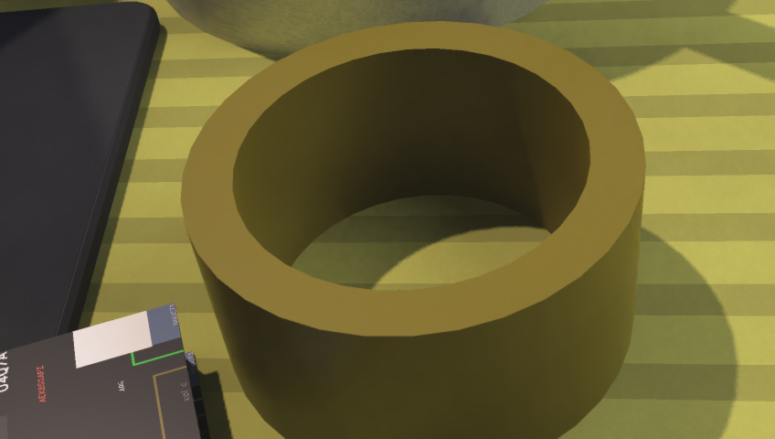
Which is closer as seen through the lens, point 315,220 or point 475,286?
point 475,286

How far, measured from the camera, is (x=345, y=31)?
1.086 feet

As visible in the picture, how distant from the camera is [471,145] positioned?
0.276 meters

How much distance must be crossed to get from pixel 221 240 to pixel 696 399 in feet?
0.355

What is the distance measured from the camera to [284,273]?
21.1 centimetres

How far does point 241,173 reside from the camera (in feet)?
0.790

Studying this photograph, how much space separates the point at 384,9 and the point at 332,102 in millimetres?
73

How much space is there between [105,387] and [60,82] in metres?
0.132

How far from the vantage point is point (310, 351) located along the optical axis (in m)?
0.207

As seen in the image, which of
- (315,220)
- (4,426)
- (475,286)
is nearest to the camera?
(475,286)

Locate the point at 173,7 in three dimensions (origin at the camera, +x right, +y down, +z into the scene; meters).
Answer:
(-0.073, -0.072, 0.370)

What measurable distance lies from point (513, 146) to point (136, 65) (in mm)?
131

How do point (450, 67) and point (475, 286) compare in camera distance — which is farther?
point (450, 67)

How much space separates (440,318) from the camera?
19.8 centimetres

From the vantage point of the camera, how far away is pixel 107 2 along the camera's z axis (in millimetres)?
378

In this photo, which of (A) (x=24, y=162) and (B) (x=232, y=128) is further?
(A) (x=24, y=162)

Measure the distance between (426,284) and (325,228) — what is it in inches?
1.33

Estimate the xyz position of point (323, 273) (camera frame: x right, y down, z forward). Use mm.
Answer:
(-16, 14, 275)

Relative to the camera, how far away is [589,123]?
232 millimetres

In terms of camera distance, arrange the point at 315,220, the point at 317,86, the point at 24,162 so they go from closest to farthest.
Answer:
the point at 317,86, the point at 315,220, the point at 24,162

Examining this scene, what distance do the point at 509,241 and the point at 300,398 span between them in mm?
79

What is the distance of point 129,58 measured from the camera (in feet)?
1.108

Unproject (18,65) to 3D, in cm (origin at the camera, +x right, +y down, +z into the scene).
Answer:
(-11.6, -4.8, 34.1)
